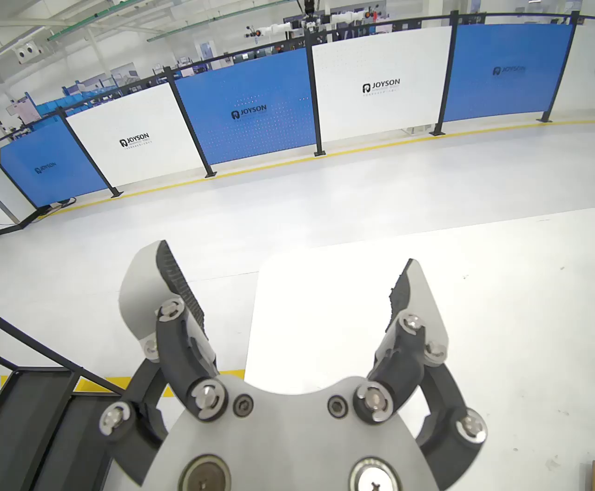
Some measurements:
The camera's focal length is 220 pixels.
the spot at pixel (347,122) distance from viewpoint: 235 centimetres.
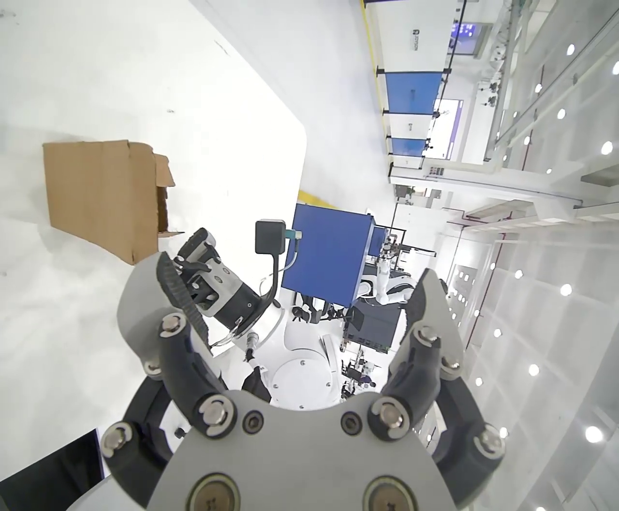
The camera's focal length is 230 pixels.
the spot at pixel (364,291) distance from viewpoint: 259 centimetres.
